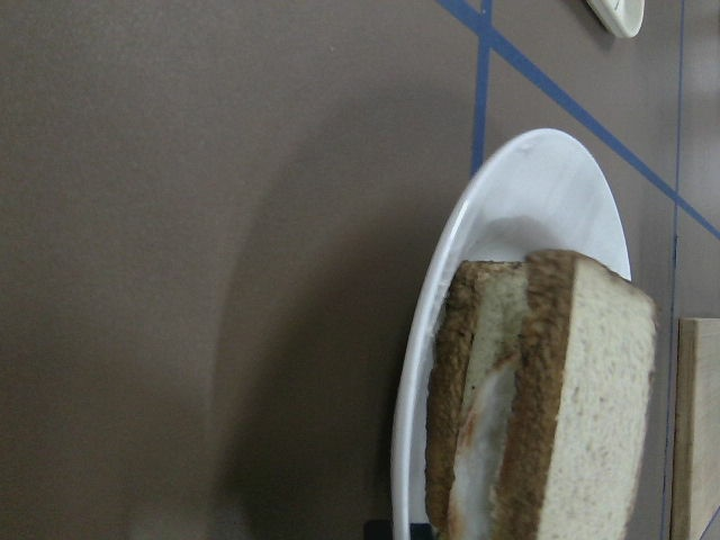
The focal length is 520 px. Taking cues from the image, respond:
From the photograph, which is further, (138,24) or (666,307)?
(666,307)

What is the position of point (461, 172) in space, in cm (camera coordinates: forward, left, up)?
(22.3, -4.3, 4.3)

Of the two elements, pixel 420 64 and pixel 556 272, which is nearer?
pixel 556 272

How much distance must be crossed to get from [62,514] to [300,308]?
7.6cm

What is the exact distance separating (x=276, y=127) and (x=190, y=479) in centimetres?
9.6

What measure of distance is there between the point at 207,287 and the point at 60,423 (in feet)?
0.144

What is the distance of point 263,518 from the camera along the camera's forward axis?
5.78 inches

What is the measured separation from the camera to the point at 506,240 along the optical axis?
0.219 m

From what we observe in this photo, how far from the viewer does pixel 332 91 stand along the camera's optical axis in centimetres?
16.5

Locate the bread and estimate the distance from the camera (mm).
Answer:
(597, 393), 170 mm

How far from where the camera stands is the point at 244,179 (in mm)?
141

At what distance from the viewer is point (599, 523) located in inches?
6.99

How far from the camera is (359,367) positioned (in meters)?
0.176

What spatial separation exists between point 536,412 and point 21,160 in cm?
14.3

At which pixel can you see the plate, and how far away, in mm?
[528,191], 211 mm

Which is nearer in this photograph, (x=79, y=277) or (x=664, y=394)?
(x=79, y=277)

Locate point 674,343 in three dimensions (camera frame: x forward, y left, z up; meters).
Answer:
(0.538, -0.323, -0.073)

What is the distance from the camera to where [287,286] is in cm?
15.2

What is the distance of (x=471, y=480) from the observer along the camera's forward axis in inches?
6.31
